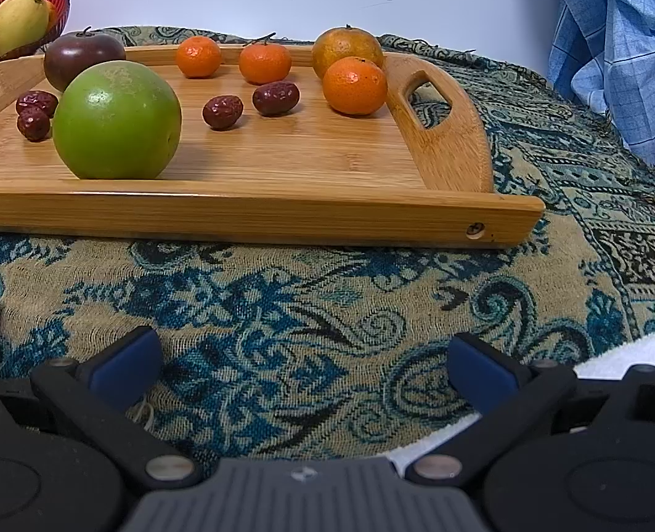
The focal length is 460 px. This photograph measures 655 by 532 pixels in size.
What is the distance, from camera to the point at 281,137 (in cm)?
25.2

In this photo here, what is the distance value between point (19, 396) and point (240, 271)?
11.4cm

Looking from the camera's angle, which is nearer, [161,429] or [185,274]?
[161,429]

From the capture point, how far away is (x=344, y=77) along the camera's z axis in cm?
27.1

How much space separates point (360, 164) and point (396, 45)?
0.42m

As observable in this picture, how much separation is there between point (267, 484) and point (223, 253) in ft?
0.46

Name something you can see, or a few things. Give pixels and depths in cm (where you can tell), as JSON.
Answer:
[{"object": "tray", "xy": [201, 203], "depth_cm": 17.2}, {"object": "patterned cloth", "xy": [312, 302], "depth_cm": 17.2}, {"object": "dark plum-coloured fruit", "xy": [84, 58]}, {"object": "dates", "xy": [223, 111], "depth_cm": 24.8}, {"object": "big green apple", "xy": [117, 120], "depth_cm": 16.4}]

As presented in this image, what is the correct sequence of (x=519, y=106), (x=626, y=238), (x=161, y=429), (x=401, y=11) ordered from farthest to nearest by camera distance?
(x=401, y=11)
(x=519, y=106)
(x=626, y=238)
(x=161, y=429)

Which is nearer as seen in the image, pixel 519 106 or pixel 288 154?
pixel 288 154

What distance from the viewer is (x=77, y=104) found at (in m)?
0.16

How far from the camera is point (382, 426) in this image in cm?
13.9

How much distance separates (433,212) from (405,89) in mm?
167

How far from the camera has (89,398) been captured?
7.1 centimetres

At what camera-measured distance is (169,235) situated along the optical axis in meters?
0.18

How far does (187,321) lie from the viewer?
0.16 m

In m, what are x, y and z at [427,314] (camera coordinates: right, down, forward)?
(0.038, 0.019, 0.172)

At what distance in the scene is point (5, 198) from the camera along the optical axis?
163 mm

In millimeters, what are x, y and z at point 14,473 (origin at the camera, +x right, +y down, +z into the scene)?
(-41, 29, 46)
